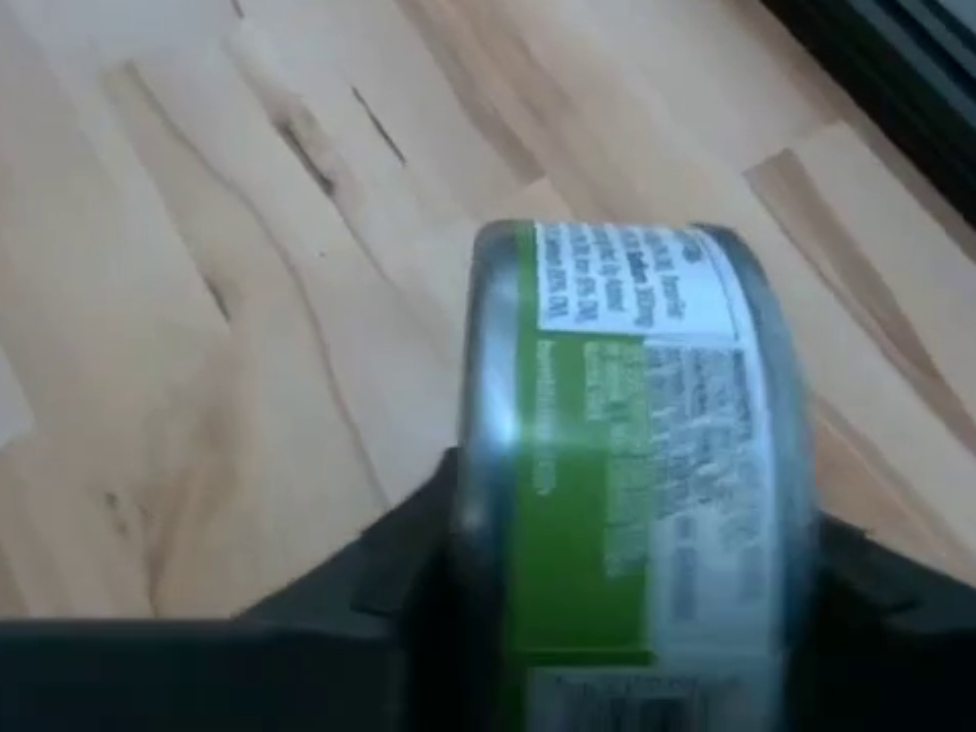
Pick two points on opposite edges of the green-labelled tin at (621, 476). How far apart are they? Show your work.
Physical size ~ 3.7 cm
Edge pixels: (458, 476), (812, 476)
Size in the image = 812 - 458 = 354 px
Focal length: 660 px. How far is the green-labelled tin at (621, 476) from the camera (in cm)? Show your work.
Depth = focal length * physical size / size in the image = 660 * 3.7 / 354 = 6.9 cm
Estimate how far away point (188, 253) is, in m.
0.158
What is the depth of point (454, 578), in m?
0.074
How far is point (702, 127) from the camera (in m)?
0.186
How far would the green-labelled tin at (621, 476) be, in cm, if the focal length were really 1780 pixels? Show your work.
Depth = focal length * physical size / size in the image = 1780 * 3.7 / 354 = 18.6 cm
